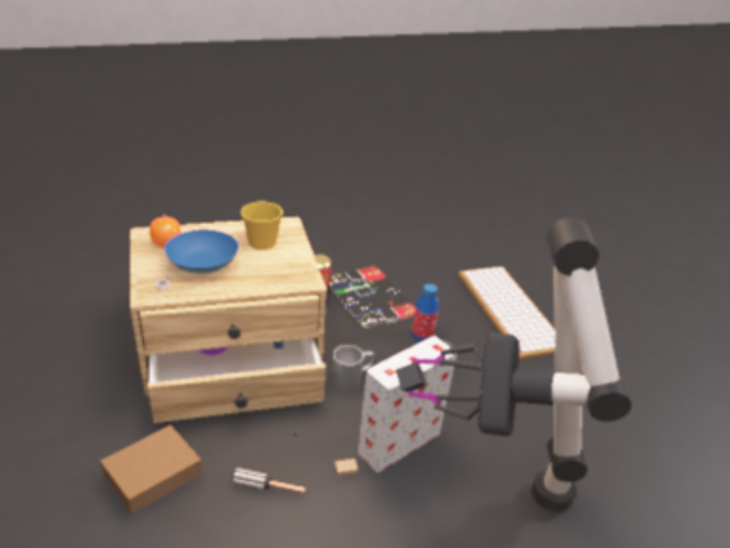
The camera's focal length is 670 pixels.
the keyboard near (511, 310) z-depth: 1.72 metres.
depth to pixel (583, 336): 0.96 metres.
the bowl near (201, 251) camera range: 1.42 metres.
